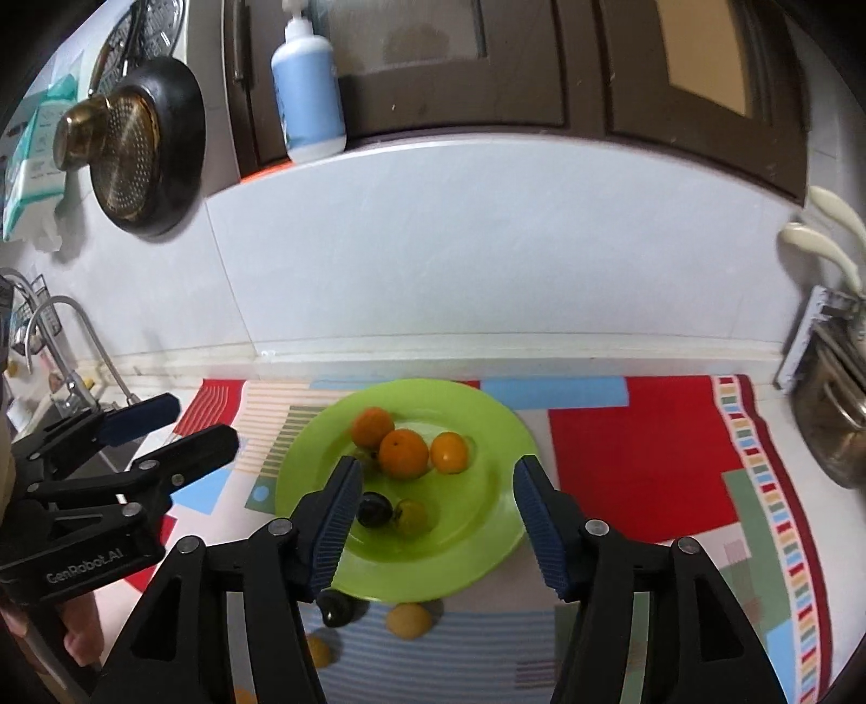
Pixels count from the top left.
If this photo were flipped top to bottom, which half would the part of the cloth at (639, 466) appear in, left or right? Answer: right
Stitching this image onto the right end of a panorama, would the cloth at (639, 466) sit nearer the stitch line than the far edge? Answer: no
